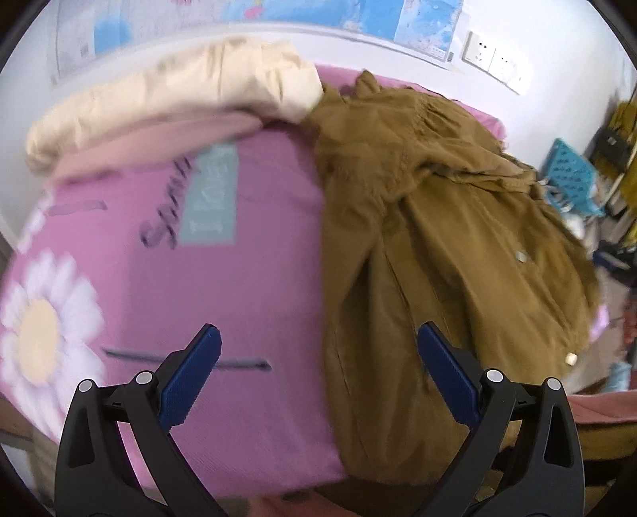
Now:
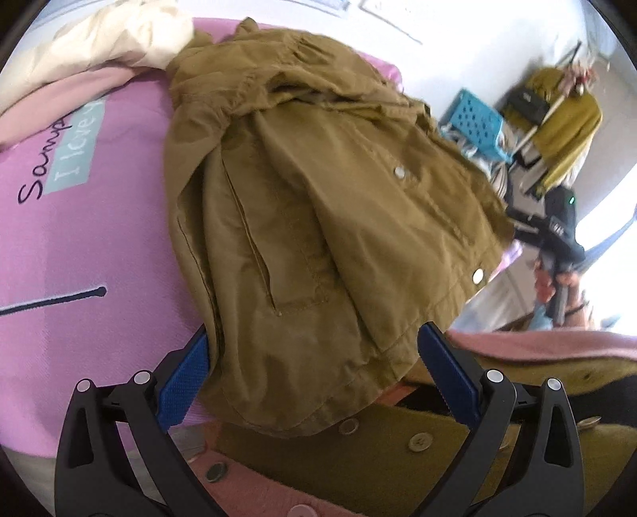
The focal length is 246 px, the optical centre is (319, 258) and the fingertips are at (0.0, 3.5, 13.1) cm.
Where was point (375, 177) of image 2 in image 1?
[504, 264]
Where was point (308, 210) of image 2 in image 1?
[460, 306]
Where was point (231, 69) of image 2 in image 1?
[378, 143]
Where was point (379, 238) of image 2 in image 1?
[509, 333]
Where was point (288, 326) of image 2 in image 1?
[435, 409]
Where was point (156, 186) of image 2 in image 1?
[314, 263]
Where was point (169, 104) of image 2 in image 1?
[312, 166]
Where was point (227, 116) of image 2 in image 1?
[385, 203]
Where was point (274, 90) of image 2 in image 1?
[418, 167]
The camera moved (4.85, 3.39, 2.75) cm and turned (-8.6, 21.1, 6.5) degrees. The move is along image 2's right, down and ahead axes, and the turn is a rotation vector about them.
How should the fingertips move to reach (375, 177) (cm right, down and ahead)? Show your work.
In image 1: (504, 264)
Lens distortion: too large to triangulate
Estimated depth ≈ 19.6 cm
Right of the camera ≈ 4.7 cm
Down from the camera ≈ -6.8 cm
From the fingertips = (right, down, depth) − fingertips = (4.7, -6.8, 19.6) − (0.0, 3.5, 13.1) = (4.7, -10.3, 6.5) cm
If I closed now, would that point be between the fingertips? no
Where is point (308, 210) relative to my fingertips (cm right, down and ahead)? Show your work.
In image 1: (460, 306)
Lens distortion: too large to triangulate
Estimated depth ≈ 15.8 cm
Right of the camera = (x − centre x) × depth ÷ focal length = (308 − 319) × 15.8 ÷ 246 = -0.7 cm
Down from the camera = (y − centre y) × depth ÷ focal length = (210 − 258) × 15.8 ÷ 246 = -3.1 cm
From the fingertips = (right, down, depth) − fingertips = (-0.7, -3.1, 15.8) − (0.0, 3.5, 13.1) = (-0.7, -6.6, 2.7) cm
If I closed now, would that point be between the fingertips? no
